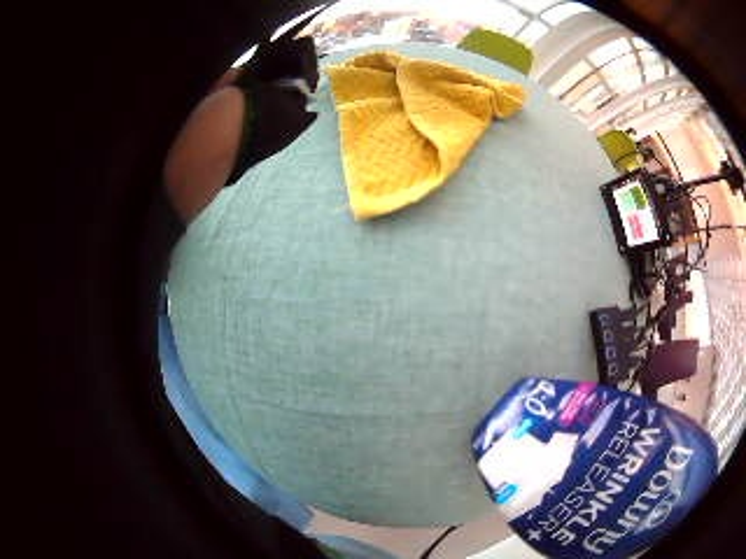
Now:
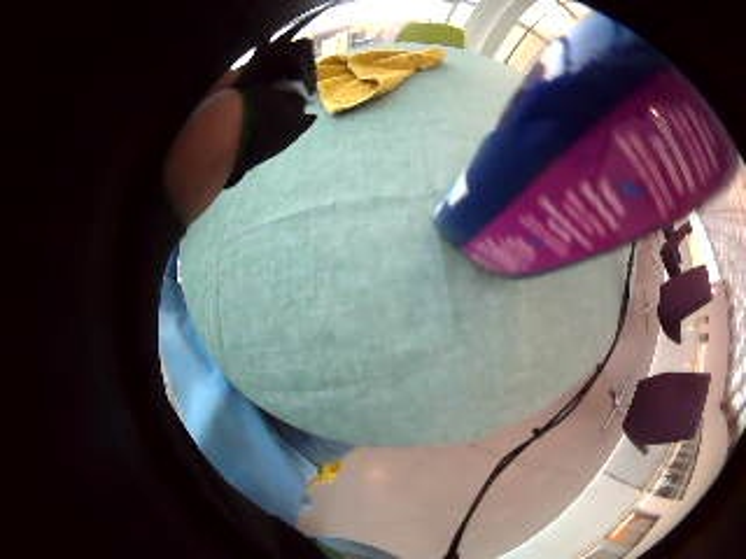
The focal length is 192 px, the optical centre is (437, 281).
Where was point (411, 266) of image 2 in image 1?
[420, 447]
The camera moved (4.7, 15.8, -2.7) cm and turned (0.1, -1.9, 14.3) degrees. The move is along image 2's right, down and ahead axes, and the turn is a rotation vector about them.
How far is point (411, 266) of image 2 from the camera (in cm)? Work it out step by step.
In image 1: (420, 447)
Lens distortion: too large to triangulate
Estimated depth: about 15.4 cm
